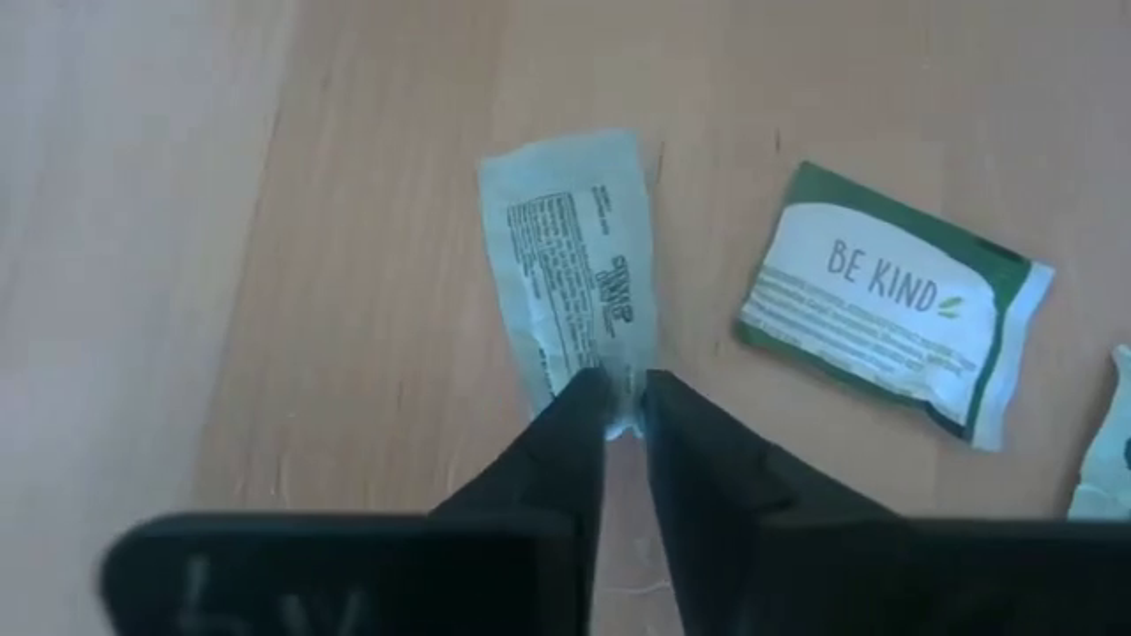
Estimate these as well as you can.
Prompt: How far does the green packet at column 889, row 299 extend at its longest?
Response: Roughly 4.6 centimetres at its longest.

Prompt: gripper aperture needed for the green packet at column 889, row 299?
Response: 3.2 centimetres, roughly.

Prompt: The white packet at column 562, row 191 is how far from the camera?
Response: Approximately 9.9 centimetres.

